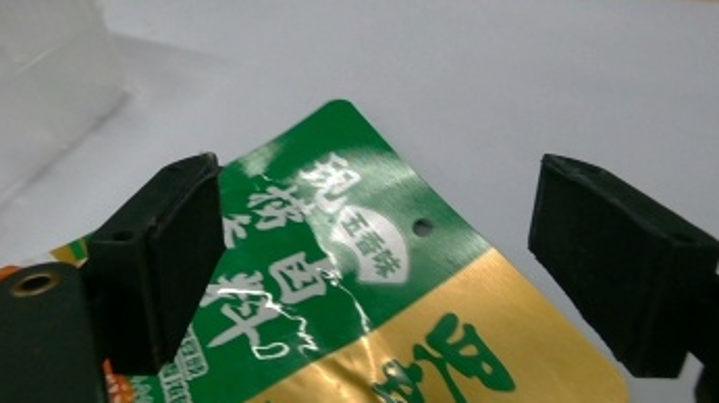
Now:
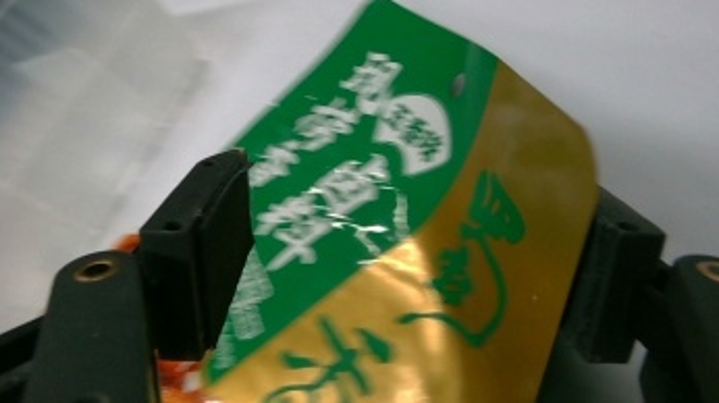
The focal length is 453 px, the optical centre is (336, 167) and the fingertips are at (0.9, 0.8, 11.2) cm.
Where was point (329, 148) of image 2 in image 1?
[280, 232]
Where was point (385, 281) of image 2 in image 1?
[334, 378]
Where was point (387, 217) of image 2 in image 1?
[339, 317]
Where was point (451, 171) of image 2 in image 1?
[409, 294]
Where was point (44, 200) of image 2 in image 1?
out of view
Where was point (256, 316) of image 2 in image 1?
[185, 394]
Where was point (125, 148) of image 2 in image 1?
[18, 164]
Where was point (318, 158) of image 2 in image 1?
[270, 240]
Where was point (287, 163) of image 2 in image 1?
[235, 236]
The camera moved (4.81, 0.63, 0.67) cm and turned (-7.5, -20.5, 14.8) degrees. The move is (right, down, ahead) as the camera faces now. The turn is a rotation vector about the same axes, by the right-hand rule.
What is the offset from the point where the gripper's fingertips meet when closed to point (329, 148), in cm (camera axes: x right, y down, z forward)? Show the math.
Same point in image 1: (280, 232)
Lens distortion: small
With the camera's turn undone = (280, 232) rotated by (7.5, 20.5, -14.8) degrees = (454, 164)
Disparity in x = 454 - 329 = 125 px
Pixels from centre = 454 - 336 = 118 px
Depth = (focal length * move right - pixels from centre * move ahead) / disparity = (453 * 4.81 - 118 * 0.67) / 125 = (2178.93 - 79.06) / 125 = 2099.87 / 125 = 16.8 cm
Right of the camera = (x - centre x) * depth / focal length = (329 - 336) * 16.8 / 453 = -0.3 cm
Down from the camera = (y - centre y) * depth / focal length = (148 - 167) * 16.8 / 453 = -0.7 cm
From the fingertips = (right, down, depth) - fingertips = (-0.3, -0.7, 16.8) - (0.9, 0.8, 11.2) = (-1.2, -1.5, 5.6) cm
Between the fingers? no
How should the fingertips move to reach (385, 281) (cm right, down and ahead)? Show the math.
Same point in image 1: (334, 378)
Lens distortion: small
With the camera's turn undone = (334, 378) rotated by (7.5, 20.5, -14.8) degrees = (547, 296)
Disparity in x = 547 - 385 = 162 px
Pixels from centre = 547 - 336 = 211 px
Depth = (focal length * move right - pixels from centre * move ahead) / disparity = (453 * 4.81 - 211 * 0.67) / 162 = (2178.93 - 141.37) / 162 = 2037.56 / 162 = 12.6 cm
Right of the camera = (x - centre x) * depth / focal length = (385 - 336) * 12.6 / 453 = 1.4 cm
Down from the camera = (y - centre y) * depth / focal length = (281 - 167) * 12.6 / 453 = 3.2 cm
From the fingertips = (right, down, depth) - fingertips = (1.4, 3.2, 12.6) - (0.9, 0.8, 11.2) = (0.5, 2.4, 1.4) cm
Between the fingers? no
